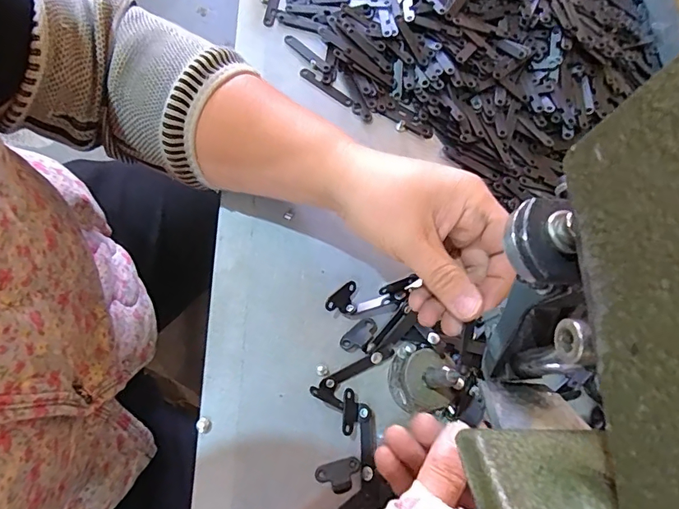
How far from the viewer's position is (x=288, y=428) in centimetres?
30.5

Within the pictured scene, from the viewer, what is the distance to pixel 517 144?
0.386 metres

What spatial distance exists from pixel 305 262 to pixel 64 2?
223mm

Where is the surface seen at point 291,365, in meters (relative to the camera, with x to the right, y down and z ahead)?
(-0.033, 0.077, 0.317)

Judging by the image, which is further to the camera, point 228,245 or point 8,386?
point 228,245

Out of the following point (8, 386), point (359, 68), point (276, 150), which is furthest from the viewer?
point (359, 68)

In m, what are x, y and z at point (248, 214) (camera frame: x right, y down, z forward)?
(-0.069, -0.030, 0.347)

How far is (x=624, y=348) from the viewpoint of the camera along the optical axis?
87mm

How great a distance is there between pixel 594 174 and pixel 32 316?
0.898 feet

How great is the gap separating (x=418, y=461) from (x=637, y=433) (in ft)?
0.570

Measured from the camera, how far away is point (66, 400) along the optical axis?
274 mm

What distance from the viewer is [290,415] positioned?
307 mm

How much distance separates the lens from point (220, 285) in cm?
32.8

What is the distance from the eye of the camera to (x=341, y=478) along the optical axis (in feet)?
0.969

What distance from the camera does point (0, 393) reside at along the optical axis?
0.230 meters

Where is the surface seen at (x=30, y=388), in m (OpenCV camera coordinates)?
(-0.165, 0.072, 0.245)

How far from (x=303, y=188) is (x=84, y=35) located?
6.60 inches

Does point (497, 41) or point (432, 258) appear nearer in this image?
point (432, 258)

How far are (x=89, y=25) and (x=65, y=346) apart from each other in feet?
0.660

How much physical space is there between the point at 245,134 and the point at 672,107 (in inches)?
9.66

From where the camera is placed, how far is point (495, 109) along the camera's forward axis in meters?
0.390

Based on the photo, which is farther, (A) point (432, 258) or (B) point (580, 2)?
(B) point (580, 2)

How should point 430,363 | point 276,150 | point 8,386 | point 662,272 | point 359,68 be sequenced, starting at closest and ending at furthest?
point 662,272 < point 8,386 < point 276,150 < point 430,363 < point 359,68
